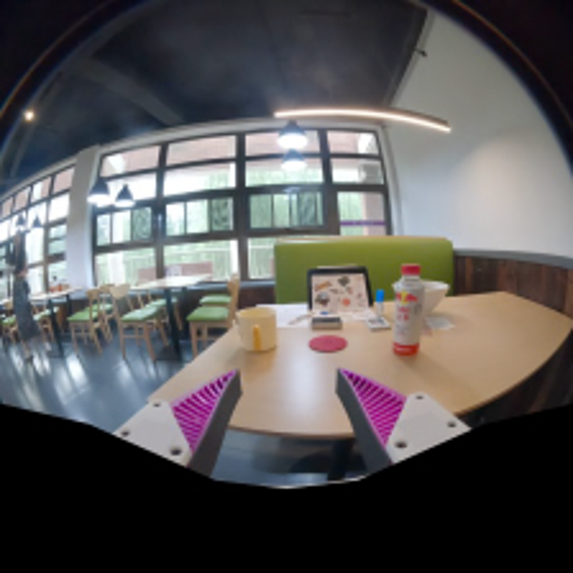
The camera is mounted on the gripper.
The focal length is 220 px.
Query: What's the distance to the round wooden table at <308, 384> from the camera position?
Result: Around 33.1 centimetres
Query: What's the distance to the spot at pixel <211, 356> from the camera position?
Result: Around 44.6 centimetres
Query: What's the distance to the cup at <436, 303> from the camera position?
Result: Around 57.1 centimetres
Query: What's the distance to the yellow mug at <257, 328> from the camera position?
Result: Around 46.0 centimetres
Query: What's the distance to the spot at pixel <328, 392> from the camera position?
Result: Around 30.2 centimetres
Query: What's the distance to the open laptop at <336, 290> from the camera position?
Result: Around 84.1 centimetres
